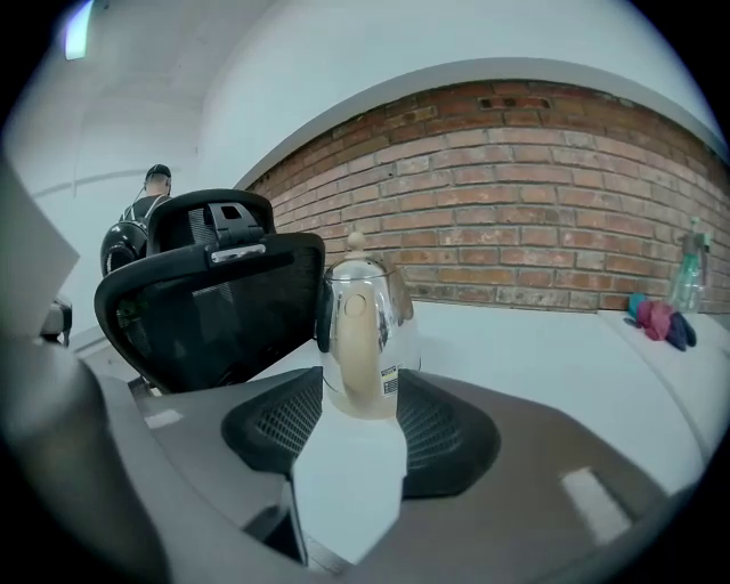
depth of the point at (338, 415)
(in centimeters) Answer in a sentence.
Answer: From the viewpoint of this photo, the point at (338, 415) is 22 cm away.
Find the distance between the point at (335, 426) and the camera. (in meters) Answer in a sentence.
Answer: Measured from the camera, the point at (335, 426) is 0.21 m away.
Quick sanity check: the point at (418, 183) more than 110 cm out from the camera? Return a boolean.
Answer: False
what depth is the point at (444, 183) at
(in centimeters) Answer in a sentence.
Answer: From the lens, the point at (444, 183) is about 46 cm away.
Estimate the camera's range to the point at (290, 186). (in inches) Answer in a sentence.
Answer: The depth of the point at (290, 186) is 32 in.
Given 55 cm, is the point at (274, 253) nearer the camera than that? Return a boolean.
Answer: True
